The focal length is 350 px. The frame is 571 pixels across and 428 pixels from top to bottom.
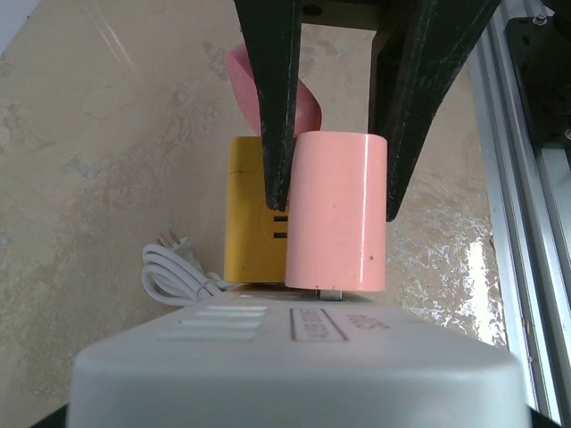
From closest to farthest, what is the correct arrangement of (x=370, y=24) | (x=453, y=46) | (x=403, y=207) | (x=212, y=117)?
(x=453, y=46) < (x=370, y=24) < (x=403, y=207) < (x=212, y=117)

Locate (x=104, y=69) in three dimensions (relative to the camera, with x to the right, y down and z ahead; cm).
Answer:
(-26.7, -21.5, 50.7)

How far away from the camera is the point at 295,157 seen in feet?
0.320

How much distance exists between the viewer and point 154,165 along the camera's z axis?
1.343 feet

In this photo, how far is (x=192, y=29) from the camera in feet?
1.723

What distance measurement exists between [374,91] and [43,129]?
1.627 feet

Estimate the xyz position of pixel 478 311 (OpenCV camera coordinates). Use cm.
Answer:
(16.2, 8.1, 29.2)

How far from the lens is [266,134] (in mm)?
96

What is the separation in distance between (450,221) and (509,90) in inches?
7.53

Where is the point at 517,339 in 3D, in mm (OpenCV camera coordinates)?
(188, 101, 282)

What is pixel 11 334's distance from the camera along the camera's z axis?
0.333m

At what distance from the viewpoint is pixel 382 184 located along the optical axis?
0.095 m

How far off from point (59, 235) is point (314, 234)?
1.273 feet

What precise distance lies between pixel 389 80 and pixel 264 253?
0.076 metres

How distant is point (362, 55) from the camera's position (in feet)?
1.486

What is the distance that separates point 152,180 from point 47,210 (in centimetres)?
12.6

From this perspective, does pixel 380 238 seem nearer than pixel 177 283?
Yes

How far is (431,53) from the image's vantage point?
3.44 inches

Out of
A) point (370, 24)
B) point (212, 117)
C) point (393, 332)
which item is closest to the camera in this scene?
point (393, 332)

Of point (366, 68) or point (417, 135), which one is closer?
point (417, 135)

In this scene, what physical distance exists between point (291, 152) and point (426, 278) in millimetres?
256

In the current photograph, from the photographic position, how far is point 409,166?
0.101m
